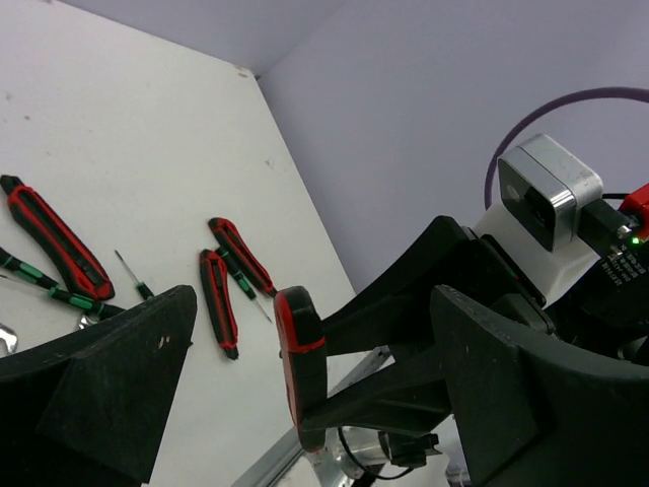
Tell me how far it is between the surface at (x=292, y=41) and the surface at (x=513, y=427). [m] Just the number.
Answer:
0.966
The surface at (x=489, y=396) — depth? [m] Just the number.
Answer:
0.096
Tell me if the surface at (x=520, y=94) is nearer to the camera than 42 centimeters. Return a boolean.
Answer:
False
